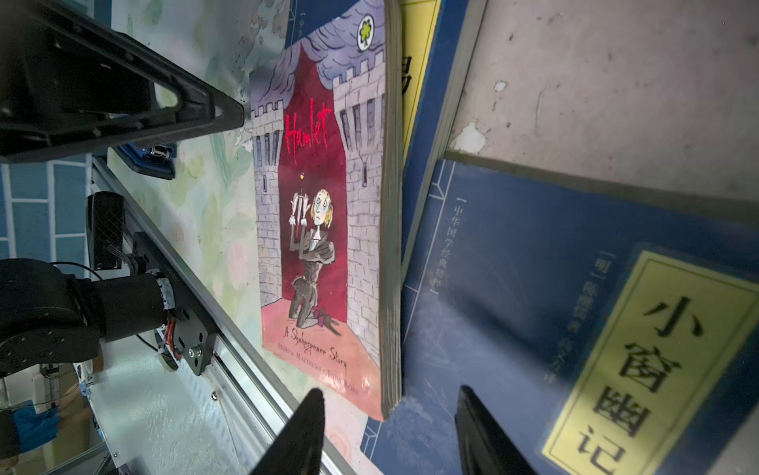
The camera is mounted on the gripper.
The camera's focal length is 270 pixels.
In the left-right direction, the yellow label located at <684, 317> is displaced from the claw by 102 mm right.
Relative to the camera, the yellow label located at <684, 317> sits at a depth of 90 mm.
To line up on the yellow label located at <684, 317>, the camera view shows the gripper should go up.
